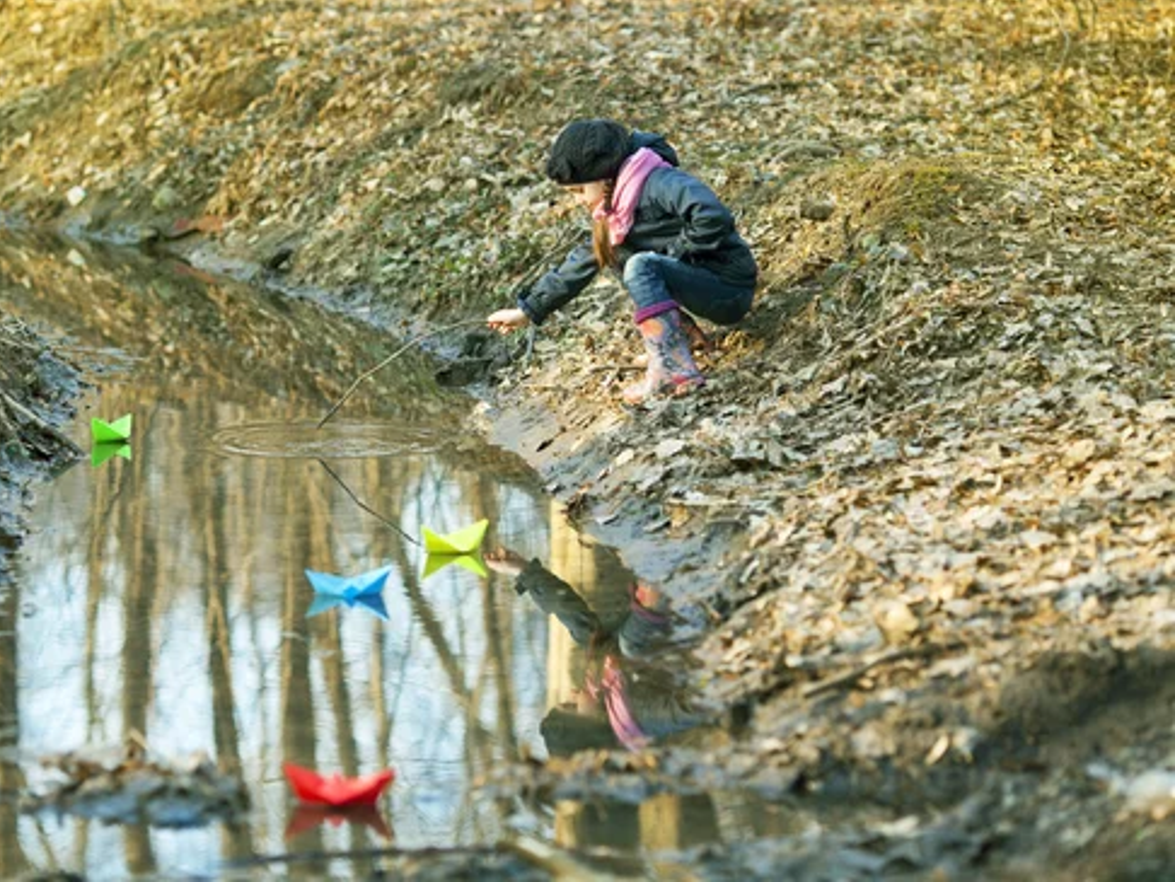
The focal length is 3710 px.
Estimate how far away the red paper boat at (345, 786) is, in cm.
1048.4
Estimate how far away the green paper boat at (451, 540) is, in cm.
1588.3
